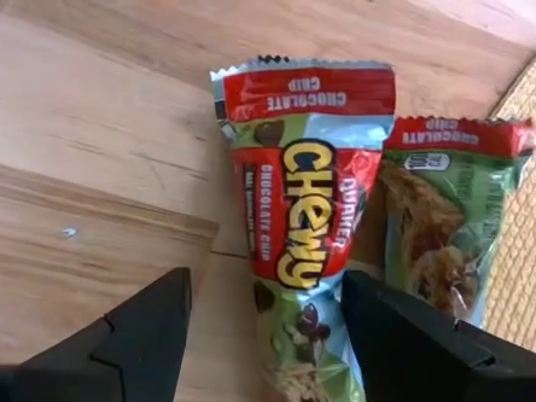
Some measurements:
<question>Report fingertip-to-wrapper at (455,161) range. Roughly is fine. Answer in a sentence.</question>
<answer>Right now, the wrapper at (455,161) is 0.06m from the gripper tips.</answer>
